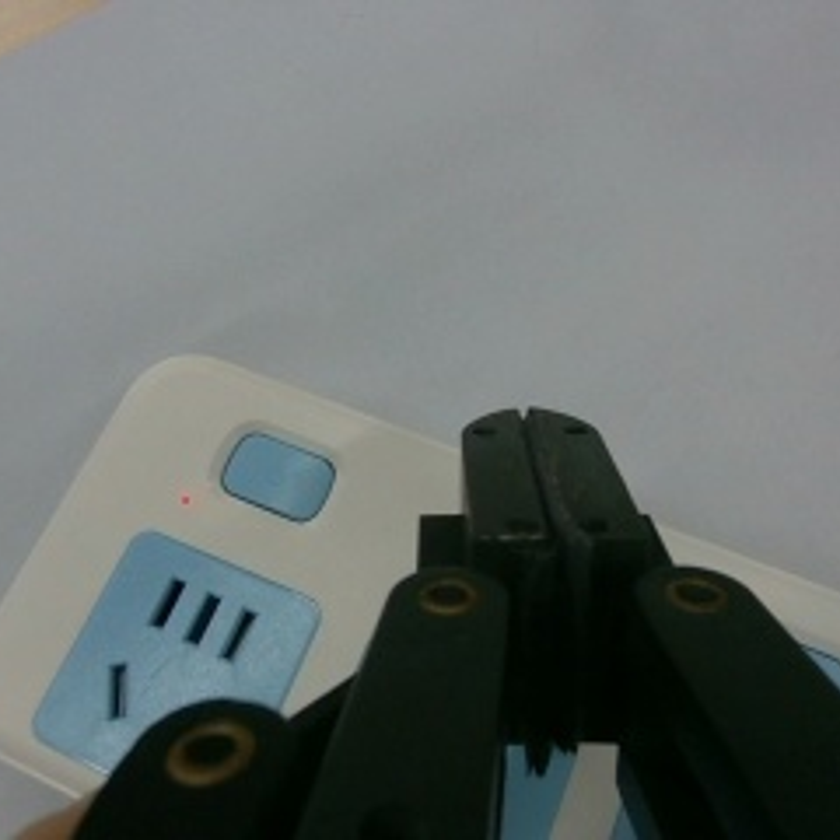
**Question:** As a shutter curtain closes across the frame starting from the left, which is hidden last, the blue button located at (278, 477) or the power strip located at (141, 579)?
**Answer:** The blue button.

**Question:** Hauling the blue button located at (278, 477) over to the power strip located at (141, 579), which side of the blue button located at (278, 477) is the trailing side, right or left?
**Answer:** Right.

